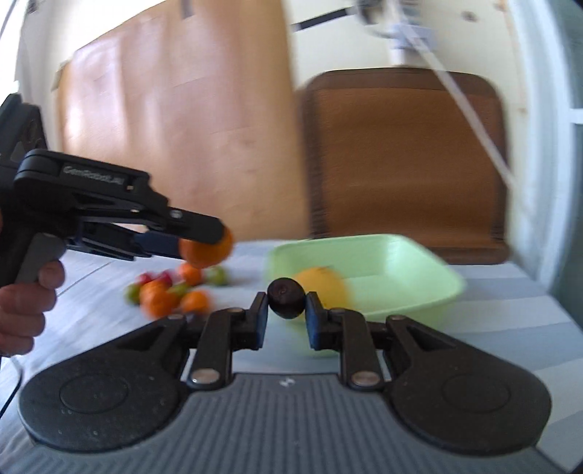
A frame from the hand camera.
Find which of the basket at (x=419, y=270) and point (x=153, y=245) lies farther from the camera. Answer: The basket at (x=419, y=270).
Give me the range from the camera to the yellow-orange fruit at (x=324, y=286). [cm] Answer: 22.1 cm.
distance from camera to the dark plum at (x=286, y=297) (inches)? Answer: 5.1 in.
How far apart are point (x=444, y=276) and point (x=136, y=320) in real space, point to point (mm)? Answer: 335 mm.
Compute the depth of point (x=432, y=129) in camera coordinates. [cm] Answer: 37.4 cm.
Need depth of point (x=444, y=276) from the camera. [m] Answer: 0.221 m.
